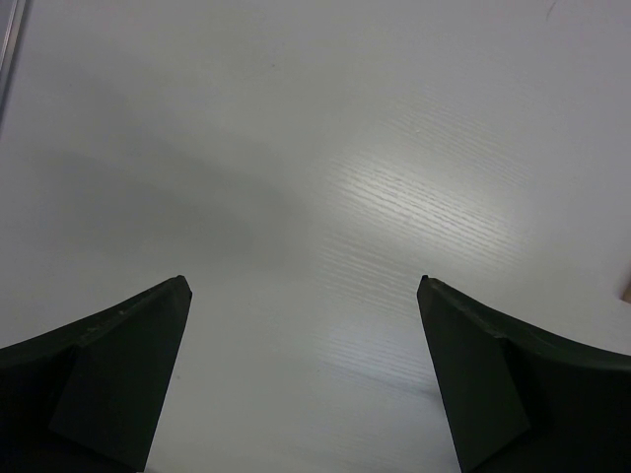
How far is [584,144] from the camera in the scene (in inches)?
12.28

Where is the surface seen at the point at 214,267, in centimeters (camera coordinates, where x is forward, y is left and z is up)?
(30.2, 8.2, -2.4)

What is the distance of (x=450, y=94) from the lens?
0.293 metres

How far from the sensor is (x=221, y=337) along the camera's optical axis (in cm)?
31.4

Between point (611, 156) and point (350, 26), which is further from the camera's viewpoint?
point (611, 156)

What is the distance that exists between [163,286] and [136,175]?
0.591ft

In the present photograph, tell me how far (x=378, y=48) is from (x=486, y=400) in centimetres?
25.9

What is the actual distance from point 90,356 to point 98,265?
9.33 inches

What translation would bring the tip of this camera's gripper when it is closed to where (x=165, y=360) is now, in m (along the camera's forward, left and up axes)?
(-0.021, 0.045, -0.023)

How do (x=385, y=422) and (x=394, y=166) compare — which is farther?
(x=385, y=422)

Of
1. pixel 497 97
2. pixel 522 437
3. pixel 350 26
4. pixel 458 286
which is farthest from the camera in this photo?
pixel 458 286

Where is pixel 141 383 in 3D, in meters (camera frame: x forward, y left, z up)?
(0.111, 0.052, -0.043)

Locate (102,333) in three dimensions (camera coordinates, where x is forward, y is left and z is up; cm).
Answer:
(9.2, 5.2, -2.3)

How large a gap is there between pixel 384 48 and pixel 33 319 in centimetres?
33.7

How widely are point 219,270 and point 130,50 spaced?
0.168 m

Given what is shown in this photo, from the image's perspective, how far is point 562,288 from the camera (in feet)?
1.105

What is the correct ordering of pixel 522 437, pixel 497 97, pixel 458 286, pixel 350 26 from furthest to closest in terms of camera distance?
pixel 458 286
pixel 497 97
pixel 350 26
pixel 522 437

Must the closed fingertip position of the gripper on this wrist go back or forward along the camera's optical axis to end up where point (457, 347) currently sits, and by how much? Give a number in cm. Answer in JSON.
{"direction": "back", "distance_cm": 4.0}

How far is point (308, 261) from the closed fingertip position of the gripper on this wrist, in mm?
159

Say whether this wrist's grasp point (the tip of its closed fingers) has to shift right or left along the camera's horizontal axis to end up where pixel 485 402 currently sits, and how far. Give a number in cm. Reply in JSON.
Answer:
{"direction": "right", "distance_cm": 4.7}

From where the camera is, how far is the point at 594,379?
0.055 m

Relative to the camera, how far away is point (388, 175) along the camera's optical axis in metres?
0.301

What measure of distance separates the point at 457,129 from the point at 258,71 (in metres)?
0.157

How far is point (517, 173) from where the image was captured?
1.021ft

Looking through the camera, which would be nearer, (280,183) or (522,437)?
(522,437)

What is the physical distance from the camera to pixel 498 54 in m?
0.290

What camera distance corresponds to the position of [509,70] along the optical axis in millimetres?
293
